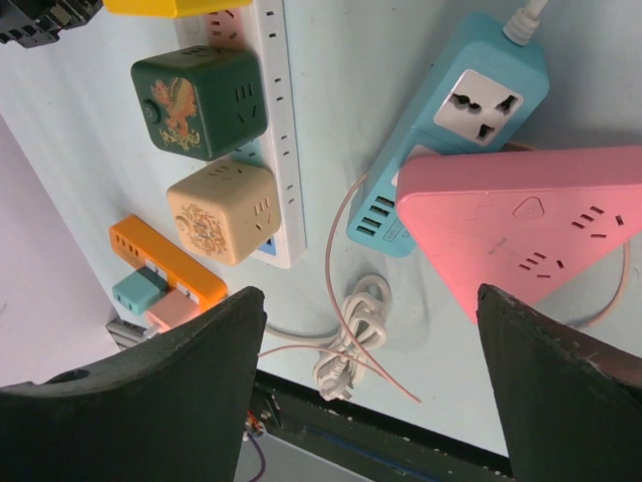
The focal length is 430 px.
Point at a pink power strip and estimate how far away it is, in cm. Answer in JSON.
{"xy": [514, 216], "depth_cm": 22.5}
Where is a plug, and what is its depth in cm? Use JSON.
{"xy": [482, 92], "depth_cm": 21.0}
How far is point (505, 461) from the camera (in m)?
0.430
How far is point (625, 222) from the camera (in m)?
0.216
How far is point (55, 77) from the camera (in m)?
0.461
